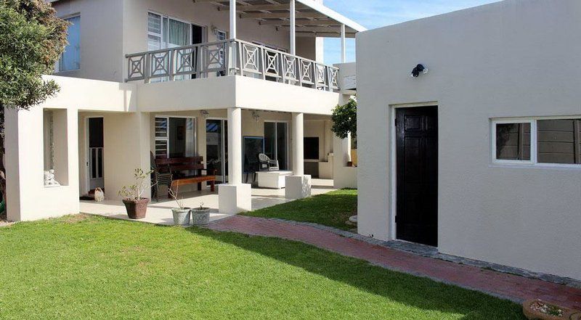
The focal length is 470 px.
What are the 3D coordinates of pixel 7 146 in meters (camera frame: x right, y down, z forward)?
(-6.26, -0.31, 10.49)

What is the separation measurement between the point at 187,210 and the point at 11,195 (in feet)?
13.2

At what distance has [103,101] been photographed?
39.9 feet

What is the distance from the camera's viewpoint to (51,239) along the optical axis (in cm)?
865

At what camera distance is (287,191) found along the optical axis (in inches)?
560

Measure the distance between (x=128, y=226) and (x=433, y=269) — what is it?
246 inches

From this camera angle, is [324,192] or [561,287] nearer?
[561,287]

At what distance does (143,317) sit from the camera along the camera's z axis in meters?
5.04

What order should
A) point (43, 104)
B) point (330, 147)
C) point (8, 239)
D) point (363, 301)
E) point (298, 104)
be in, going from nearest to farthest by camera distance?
point (363, 301), point (8, 239), point (43, 104), point (298, 104), point (330, 147)

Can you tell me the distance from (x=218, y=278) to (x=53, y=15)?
31.6 ft

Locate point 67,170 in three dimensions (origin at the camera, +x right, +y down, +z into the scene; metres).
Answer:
(-5.32, 0.26, 11.29)

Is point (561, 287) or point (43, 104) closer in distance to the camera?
point (561, 287)

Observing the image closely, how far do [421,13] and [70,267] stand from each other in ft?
22.9

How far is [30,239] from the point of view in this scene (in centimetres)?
862

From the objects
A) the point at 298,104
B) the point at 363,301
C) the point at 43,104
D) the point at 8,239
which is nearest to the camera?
the point at 363,301

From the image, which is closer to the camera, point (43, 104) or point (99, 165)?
point (43, 104)

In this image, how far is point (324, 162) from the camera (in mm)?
20641

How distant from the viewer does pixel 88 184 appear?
14359 millimetres

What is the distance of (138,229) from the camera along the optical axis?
960 cm

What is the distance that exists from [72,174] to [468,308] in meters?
9.51

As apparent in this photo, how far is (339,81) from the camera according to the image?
1655 centimetres

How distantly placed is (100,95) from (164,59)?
191 centimetres

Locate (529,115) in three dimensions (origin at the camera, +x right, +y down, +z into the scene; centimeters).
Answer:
(336, -62, 665)
